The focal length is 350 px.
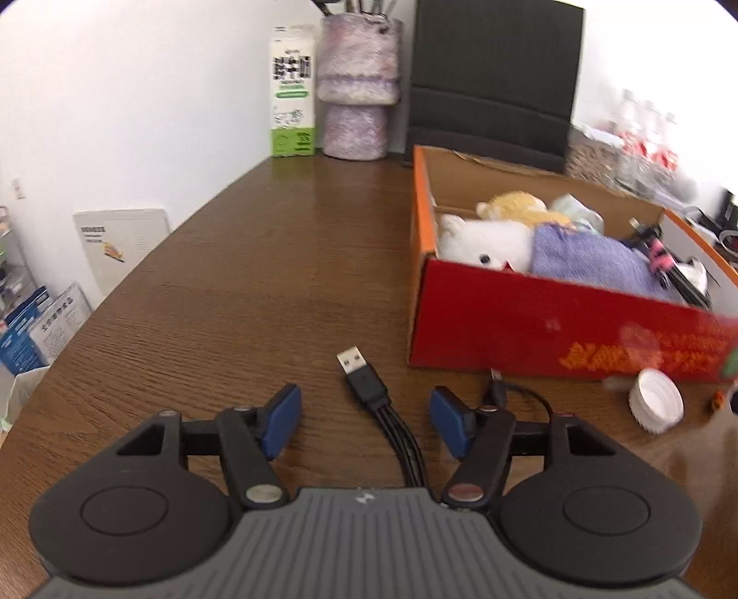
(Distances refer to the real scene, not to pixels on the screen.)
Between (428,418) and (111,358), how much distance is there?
202mm

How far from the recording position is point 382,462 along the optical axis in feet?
0.486

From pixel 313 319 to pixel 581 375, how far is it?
0.576 ft

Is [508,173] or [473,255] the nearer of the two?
[473,255]

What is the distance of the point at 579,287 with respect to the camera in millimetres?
139

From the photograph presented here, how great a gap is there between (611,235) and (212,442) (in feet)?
1.471

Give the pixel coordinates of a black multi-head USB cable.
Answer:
(364, 382)

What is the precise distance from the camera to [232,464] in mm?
69

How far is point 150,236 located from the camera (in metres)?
0.796

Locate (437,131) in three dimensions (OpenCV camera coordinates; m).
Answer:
(0.107, -0.269, 0.465)

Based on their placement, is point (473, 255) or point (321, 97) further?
point (321, 97)

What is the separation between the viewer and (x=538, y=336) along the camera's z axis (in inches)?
6.37

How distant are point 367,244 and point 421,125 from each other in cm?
28.7

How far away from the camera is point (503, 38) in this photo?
358 mm

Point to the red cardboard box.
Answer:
(553,323)

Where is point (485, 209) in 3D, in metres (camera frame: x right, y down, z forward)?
(0.108, -0.090, 0.291)

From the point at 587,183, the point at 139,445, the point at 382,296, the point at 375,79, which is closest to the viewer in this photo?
the point at 139,445

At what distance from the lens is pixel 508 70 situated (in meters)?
0.387

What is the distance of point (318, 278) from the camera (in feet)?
0.847
